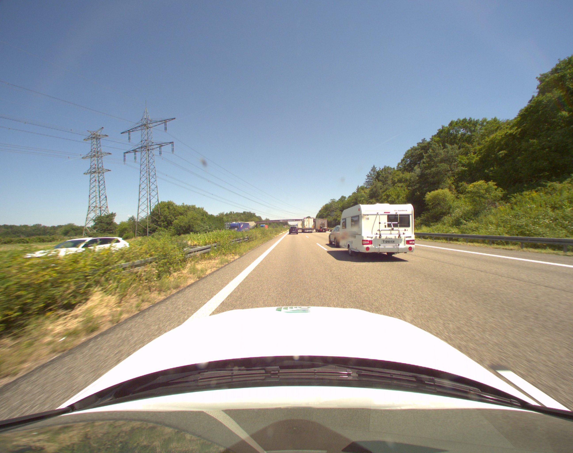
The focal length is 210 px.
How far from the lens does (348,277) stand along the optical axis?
6423 millimetres

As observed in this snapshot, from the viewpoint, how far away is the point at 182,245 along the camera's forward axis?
25.7ft

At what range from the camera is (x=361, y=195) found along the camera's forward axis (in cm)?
7077

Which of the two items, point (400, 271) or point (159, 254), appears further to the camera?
point (400, 271)

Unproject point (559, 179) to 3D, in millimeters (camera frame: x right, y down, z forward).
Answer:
(22653, -3775, 18049)

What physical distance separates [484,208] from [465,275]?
67.7ft

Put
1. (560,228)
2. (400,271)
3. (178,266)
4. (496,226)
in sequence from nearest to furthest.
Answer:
(178,266) < (400,271) < (560,228) < (496,226)

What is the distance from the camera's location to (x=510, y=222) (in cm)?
1693

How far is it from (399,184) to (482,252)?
37833 mm

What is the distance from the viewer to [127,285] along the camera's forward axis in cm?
449

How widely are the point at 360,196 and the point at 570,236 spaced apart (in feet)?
197

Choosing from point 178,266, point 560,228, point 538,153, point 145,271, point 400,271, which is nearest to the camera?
point 145,271

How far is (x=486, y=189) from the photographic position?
20802mm

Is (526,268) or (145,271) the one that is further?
(526,268)

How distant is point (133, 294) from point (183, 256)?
2.52m

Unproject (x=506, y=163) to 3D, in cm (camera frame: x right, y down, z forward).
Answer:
(2645, -741, 2624)

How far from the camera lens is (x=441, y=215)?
26746 mm

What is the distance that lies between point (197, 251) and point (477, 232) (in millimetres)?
21262

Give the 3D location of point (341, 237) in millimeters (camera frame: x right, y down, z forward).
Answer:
(3412, 785, 14311)

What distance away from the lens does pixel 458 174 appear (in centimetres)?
3219

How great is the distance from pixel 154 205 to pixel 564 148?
92.8 metres

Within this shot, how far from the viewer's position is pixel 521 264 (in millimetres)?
7875

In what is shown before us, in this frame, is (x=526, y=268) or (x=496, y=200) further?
(x=496, y=200)
